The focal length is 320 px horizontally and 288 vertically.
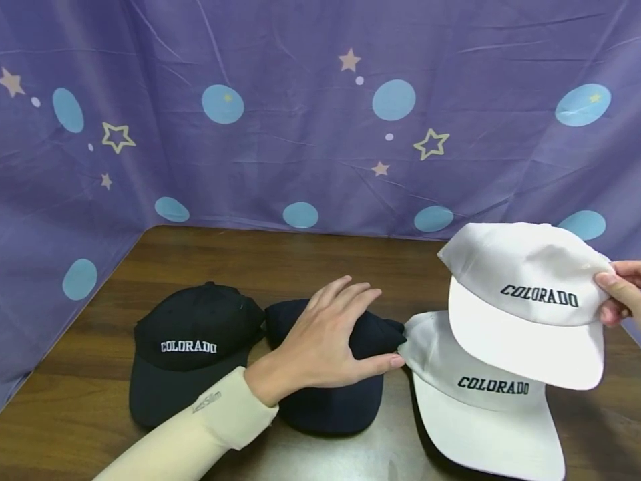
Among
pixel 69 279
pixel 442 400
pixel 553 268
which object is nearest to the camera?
pixel 553 268

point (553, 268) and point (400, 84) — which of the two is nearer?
point (553, 268)

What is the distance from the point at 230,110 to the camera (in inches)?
21.74

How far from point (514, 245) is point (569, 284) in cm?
8.2

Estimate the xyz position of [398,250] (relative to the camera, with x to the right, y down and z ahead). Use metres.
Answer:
(0.187, 0.026, 0.784)

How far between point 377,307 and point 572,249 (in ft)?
1.023

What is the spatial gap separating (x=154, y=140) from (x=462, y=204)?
67.3 centimetres

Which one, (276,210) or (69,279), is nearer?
(69,279)

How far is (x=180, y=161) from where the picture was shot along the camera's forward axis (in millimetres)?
646

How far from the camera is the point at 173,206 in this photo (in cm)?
73.6

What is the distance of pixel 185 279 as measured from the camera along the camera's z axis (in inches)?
24.46

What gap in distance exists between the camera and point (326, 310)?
385 millimetres

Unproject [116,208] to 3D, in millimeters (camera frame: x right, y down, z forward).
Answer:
(-423, -75, 634)

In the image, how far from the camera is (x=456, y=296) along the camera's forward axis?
1.469 ft

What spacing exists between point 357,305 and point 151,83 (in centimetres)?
53.4

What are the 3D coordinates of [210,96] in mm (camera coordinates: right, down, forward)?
(-188, -273, 533)

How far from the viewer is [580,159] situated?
615 mm

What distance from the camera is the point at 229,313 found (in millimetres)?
460

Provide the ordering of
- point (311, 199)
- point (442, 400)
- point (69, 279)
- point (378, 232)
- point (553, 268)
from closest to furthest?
point (553, 268)
point (442, 400)
point (69, 279)
point (311, 199)
point (378, 232)

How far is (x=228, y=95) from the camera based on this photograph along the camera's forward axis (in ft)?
1.751

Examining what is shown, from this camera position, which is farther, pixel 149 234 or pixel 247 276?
pixel 149 234

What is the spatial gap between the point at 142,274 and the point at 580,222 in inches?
36.20

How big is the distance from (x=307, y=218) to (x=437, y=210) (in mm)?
298
